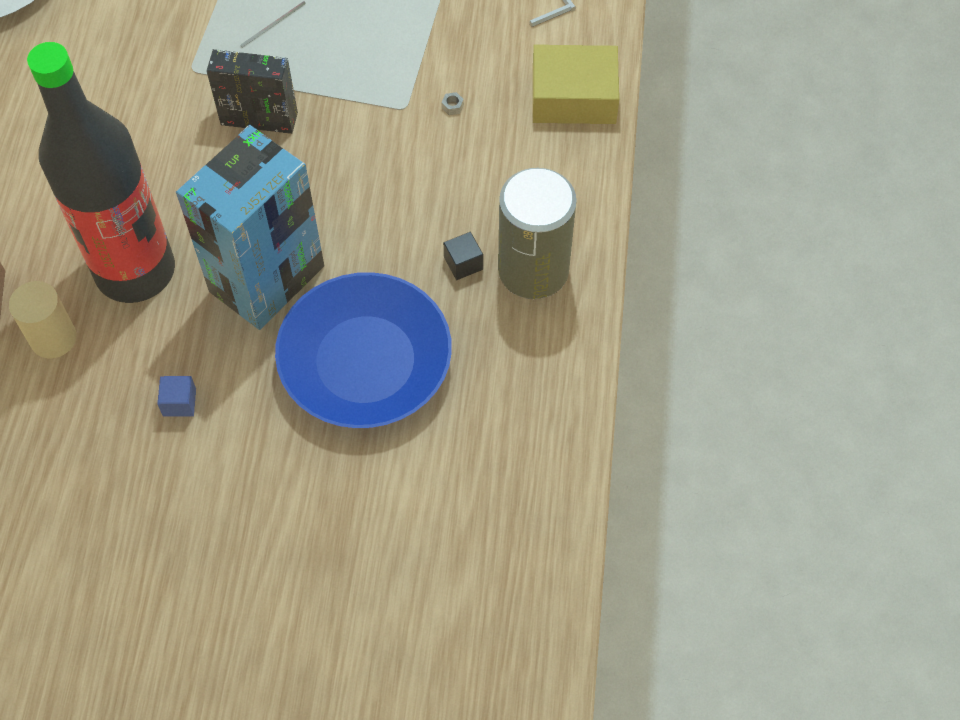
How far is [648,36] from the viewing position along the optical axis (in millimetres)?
2501

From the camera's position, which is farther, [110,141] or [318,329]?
[318,329]

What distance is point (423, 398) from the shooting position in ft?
4.083

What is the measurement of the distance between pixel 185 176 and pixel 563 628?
57.1 centimetres

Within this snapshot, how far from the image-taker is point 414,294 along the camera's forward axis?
129.4 centimetres

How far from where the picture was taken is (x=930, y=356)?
2.208 metres

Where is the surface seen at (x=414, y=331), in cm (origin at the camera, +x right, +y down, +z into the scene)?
(-5.9, -2.6, 129.3)

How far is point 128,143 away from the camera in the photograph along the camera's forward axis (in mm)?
1166

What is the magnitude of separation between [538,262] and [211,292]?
30.5 cm

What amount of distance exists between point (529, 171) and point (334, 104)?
279 mm

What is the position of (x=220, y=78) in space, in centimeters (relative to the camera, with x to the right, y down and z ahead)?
(-24.3, -26.4, 134.1)

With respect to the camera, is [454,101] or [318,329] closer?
[318,329]

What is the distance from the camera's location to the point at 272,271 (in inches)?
49.36

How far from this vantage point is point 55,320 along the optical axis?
124.6 centimetres

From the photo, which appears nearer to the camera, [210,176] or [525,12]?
[210,176]

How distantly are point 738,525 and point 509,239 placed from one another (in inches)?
38.24

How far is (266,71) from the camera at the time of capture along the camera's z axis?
1.333 m
